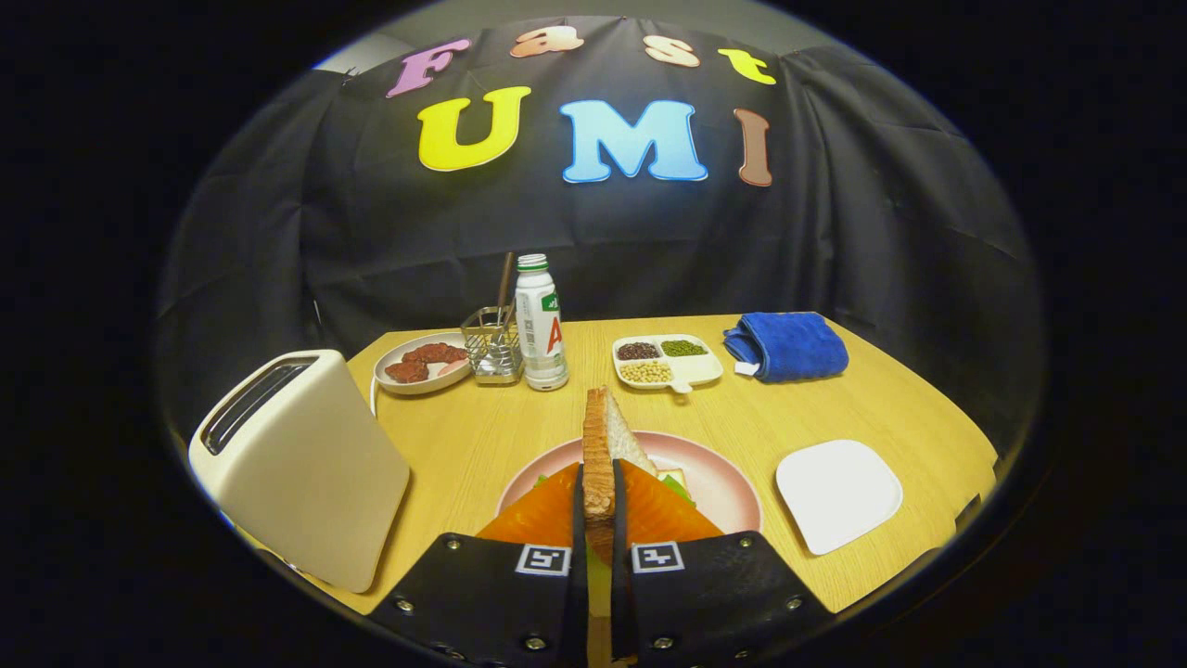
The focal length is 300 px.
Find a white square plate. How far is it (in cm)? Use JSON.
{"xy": [838, 483], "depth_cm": 20.1}
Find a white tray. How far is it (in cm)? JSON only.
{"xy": [694, 367], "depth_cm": 43.8}
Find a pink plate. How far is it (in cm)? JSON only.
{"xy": [723, 493], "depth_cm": 22.1}
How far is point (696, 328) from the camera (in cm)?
60.4
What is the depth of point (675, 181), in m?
0.632
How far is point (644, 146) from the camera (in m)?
0.585
